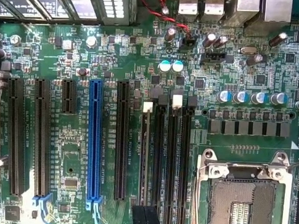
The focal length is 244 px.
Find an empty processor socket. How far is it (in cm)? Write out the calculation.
Location: (239, 211)
Endpoints: (209, 208), (271, 214)
Span in pixels = sqrt((271 - 209)^2 + (214 - 208)^2) = 62 px
Physical span: about 4.9 cm
Depth = focal length * physical span / span in pixels = 244 * 4.9 / 62 = 19.3 cm
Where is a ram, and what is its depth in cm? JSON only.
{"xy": [143, 155], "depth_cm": 18.9}
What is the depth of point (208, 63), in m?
0.183
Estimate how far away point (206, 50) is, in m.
0.181
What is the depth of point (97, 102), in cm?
18.0
